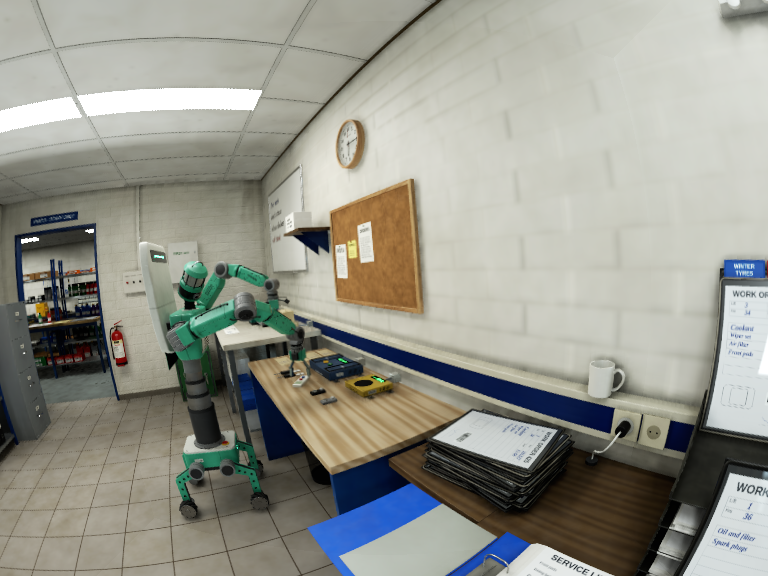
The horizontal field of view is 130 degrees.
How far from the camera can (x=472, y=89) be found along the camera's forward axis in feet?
3.550

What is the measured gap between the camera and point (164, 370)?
3.377 m

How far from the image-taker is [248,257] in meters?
3.925

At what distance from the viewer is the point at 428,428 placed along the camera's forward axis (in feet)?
3.665

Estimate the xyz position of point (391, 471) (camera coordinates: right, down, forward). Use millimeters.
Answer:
(25, 622, 1038)

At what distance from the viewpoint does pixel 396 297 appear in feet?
5.380

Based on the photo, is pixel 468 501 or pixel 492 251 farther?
pixel 492 251

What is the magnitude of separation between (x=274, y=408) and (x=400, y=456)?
1440 mm

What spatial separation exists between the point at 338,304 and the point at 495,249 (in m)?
1.366

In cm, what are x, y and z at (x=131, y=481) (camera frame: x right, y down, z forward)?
(-176.7, 135.4, 163.8)

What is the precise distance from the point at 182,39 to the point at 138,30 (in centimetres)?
23.4

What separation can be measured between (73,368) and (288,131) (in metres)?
5.665

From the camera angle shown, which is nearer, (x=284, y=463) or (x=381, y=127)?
(x=381, y=127)

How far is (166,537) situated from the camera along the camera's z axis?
1212 millimetres

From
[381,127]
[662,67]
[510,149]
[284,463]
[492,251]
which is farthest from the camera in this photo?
[284,463]

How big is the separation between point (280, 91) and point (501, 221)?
1.679 meters

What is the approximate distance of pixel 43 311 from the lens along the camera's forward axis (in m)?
4.894

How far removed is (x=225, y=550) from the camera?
1.214 metres

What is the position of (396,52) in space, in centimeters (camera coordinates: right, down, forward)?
(6.3, -117.8, 141.8)

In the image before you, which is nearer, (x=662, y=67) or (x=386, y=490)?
(x=662, y=67)

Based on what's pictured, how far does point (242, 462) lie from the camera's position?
82.13 inches

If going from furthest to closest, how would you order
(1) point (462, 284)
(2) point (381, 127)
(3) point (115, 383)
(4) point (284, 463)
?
1. (3) point (115, 383)
2. (4) point (284, 463)
3. (2) point (381, 127)
4. (1) point (462, 284)

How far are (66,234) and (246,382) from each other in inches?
222.82
